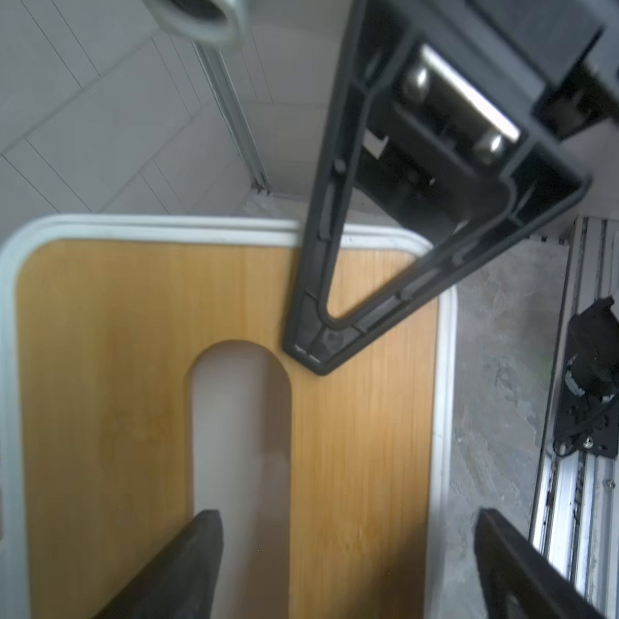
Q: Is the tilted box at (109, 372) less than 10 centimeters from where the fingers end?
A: Yes
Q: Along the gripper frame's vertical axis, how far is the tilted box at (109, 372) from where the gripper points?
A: Up 3.2 centimeters
